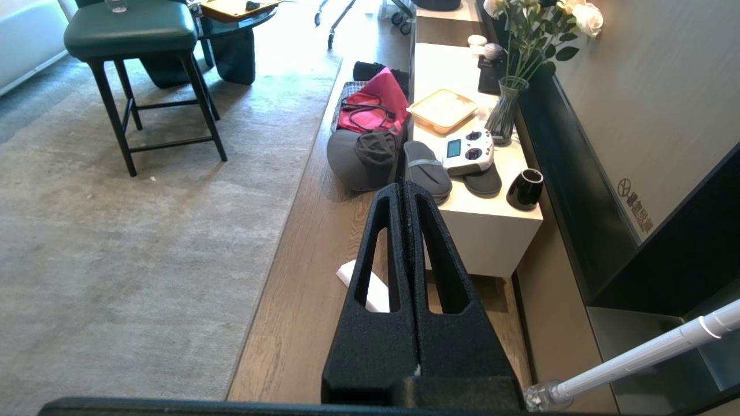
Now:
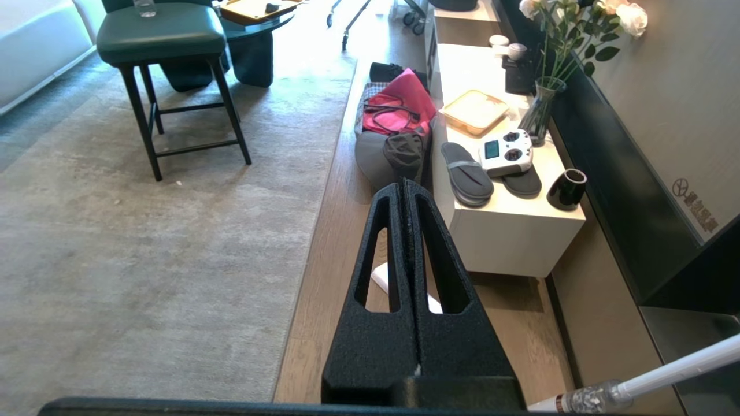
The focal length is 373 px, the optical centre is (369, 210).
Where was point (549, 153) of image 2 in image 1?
[514, 153]
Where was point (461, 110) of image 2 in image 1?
[428, 109]
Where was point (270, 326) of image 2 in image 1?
[231, 322]
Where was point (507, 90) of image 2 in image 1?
[480, 90]
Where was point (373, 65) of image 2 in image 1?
[357, 64]
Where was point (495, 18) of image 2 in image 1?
[477, 18]
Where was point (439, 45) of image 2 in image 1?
[417, 44]
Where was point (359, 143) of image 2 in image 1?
[332, 141]
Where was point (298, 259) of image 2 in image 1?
[265, 255]
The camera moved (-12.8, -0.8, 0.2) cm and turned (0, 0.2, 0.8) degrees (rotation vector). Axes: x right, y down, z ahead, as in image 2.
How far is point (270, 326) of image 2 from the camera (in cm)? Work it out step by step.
Match in image 1: (231, 322)
Lens distortion: small
Corrected for the turn = (231, 322) rotated by (0, -0.2, -0.8) degrees = (231, 324)
Parallax in x = 231 - 270 = -39 px
Pixels from centre = 231 - 369 = -138 px
Depth = (focal length * move right - pixels from centre * move ahead) / parallax = (373 * (-12.8) - (-138) * 0.2) / (-39) = (-4774.4 - (-27.6)) / (-39) = -4746.8 / (-39) = 121.7 cm
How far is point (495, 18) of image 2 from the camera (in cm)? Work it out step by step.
Match in image 1: (477, 18)
Lens distortion: small
Corrected for the turn = (477, 18) rotated by (0, -0.2, -0.8) degrees = (473, 17)
Parallax in x = 473 - 495 = -22 px
Pixels from centre = 473 - 369 = 104 px
Depth = (focal length * move right - pixels from centre * move ahead) / parallax = (373 * (-12.8) - 104 * 0.2) / (-22) = (-4774.4 - 20.8) / (-22) = -4795.2 / (-22) = 218.0 cm
